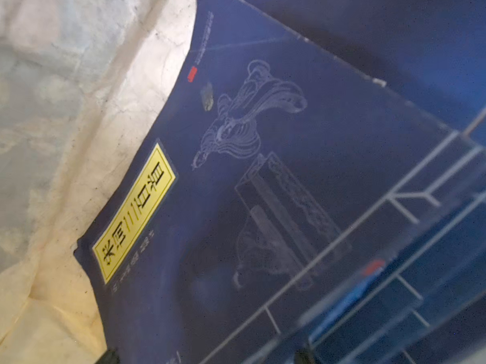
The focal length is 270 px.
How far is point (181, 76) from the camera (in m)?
0.14
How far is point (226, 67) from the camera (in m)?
0.12
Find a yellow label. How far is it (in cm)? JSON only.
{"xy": [154, 181], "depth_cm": 15.3}
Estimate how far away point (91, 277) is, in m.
0.17
